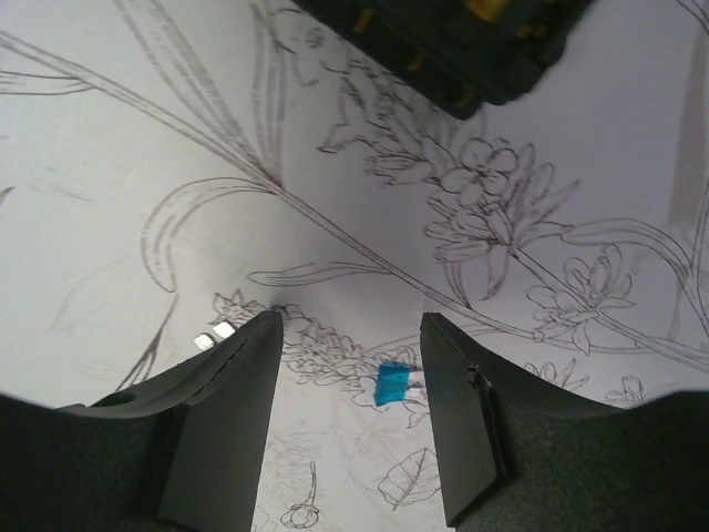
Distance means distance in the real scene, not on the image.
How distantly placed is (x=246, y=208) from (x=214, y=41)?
0.147 ft

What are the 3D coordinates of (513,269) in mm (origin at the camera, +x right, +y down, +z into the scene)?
(55, 0, 154)

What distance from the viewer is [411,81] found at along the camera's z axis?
109 mm

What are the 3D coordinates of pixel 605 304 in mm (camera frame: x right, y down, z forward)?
(97, 14, 169)

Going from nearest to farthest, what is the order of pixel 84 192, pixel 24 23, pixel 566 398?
pixel 566 398 < pixel 24 23 < pixel 84 192

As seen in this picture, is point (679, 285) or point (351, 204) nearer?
point (351, 204)

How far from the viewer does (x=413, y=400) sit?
0.603 feet

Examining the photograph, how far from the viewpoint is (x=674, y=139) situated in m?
0.135

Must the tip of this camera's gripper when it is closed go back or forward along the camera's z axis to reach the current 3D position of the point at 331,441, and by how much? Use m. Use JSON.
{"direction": "forward", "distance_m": 0.042}

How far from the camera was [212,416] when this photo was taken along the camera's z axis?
77 mm

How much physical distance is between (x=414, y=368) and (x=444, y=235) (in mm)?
59

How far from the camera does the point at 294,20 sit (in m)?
0.106

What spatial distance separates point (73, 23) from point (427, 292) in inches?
4.89

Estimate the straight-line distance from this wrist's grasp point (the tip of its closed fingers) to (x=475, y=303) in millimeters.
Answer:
50

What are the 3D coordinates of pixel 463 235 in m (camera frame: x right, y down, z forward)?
(0.035, -0.011, 0.144)

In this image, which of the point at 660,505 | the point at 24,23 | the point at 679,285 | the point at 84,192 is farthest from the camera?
the point at 679,285

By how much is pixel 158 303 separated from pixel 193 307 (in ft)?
0.036

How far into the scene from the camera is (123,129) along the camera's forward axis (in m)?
0.114

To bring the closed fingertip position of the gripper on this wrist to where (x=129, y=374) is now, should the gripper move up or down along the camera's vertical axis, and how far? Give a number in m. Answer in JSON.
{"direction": "down", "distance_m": 0.020}

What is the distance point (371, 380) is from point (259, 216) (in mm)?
82

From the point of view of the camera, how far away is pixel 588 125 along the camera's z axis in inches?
5.10

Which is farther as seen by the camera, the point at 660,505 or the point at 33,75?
the point at 33,75

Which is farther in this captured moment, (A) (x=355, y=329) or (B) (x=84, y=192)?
(A) (x=355, y=329)

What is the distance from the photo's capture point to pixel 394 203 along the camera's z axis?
135mm

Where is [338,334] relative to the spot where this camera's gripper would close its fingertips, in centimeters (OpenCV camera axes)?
(-0.2, 0.6, 1.0)

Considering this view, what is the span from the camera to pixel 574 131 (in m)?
0.130

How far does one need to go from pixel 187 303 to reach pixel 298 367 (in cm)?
4.8
